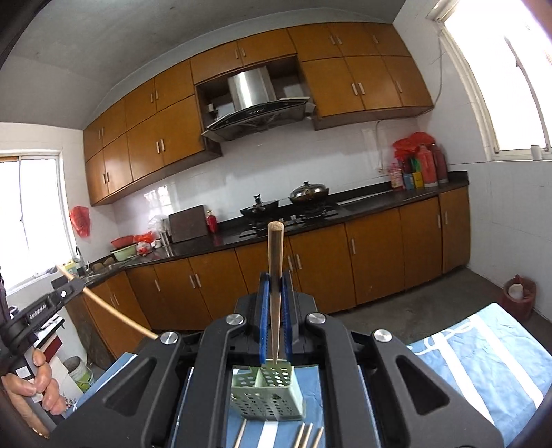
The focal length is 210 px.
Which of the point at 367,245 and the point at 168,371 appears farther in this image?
the point at 367,245

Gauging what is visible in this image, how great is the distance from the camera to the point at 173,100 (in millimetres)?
1445

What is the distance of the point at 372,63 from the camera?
1.258 metres

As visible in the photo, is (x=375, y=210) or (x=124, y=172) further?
(x=124, y=172)

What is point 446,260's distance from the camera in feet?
4.217

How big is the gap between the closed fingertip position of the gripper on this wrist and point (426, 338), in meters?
0.490

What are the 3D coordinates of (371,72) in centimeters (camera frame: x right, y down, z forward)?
(77.8, -123.0, 127.9)

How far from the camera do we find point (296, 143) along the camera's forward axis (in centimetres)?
179.5

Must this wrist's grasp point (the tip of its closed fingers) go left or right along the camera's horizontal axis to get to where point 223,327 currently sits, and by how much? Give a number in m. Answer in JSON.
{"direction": "left", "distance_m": 0.021}

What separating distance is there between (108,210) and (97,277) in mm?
1107

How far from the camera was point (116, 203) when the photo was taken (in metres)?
2.083

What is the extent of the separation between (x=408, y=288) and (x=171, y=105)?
2.506 metres

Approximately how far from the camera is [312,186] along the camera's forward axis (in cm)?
151.0

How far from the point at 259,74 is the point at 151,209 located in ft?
5.660

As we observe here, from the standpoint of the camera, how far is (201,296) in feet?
4.938

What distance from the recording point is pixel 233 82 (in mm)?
1446

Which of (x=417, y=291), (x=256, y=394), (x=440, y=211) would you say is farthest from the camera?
(x=417, y=291)

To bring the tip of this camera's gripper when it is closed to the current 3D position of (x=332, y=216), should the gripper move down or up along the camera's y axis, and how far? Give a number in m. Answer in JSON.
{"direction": "up", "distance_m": 0.086}

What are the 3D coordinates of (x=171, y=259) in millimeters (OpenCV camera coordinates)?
(-800, 272, 1476)

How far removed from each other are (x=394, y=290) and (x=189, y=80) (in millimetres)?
2370

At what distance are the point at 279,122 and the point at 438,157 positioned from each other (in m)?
1.415

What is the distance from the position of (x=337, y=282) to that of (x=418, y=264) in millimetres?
650

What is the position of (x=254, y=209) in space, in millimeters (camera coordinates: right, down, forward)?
(-148, -100, 1481)

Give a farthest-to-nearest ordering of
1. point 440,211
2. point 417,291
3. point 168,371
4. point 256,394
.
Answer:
point 417,291 > point 440,211 > point 256,394 > point 168,371

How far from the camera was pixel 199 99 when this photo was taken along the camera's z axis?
1.476 m

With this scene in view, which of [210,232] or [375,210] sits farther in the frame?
[210,232]

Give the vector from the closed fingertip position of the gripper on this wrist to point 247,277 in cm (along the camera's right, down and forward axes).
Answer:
(-19.8, 33.3, 131.1)
